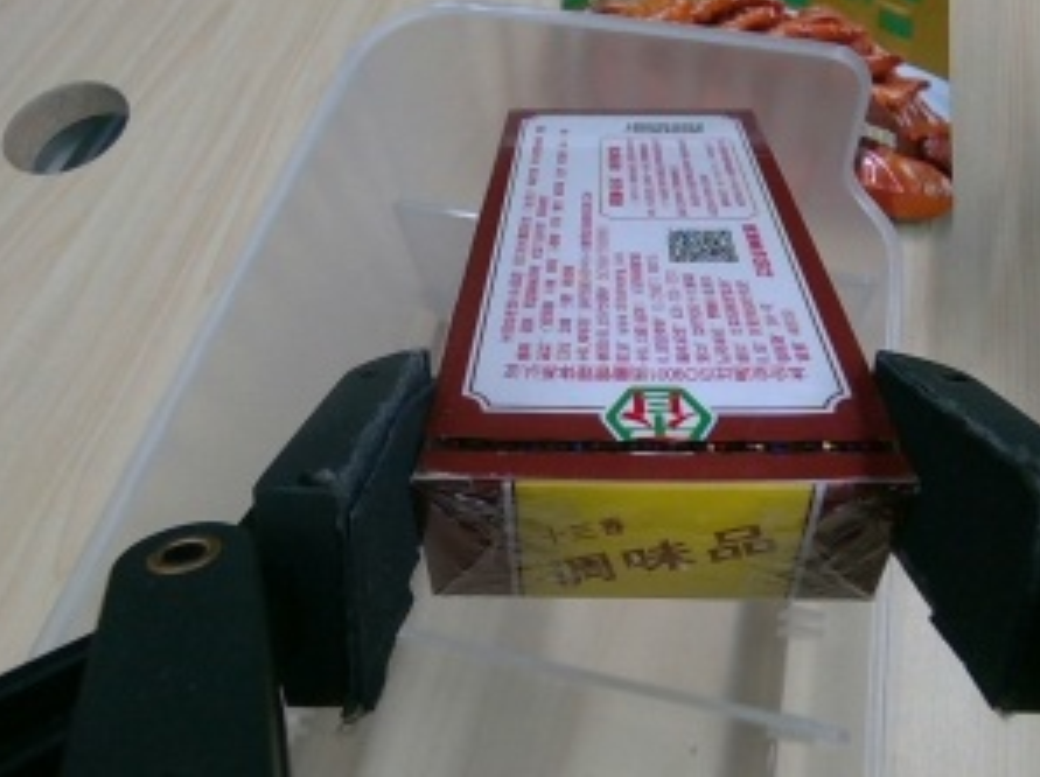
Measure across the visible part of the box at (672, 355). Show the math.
Physical span: about 5.3 cm
Edge pixels: (446, 355), (859, 355)
Apparent span = 859 - 446 = 413 px
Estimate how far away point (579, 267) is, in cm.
12.3
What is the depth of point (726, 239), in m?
0.13
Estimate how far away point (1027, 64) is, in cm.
30.3
